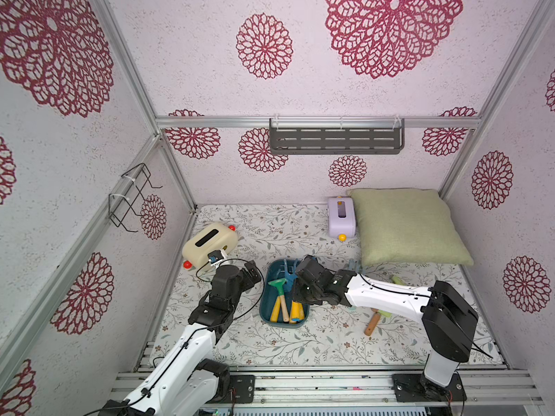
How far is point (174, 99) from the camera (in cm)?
90.3
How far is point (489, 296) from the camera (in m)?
0.951
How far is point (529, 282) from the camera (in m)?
0.785
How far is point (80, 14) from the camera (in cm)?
65.1
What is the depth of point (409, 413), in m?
0.723
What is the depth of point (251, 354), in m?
0.821
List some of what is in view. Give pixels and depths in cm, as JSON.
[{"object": "lavender box with yellow knob", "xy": [341, 218], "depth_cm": 106.2}, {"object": "green fabric pillow", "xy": [396, 227], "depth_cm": 98.5}]
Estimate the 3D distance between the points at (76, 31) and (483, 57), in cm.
114.6
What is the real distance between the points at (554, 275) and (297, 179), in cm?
92.6
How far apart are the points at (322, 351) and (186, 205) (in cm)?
89.8
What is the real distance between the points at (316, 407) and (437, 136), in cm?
104.7
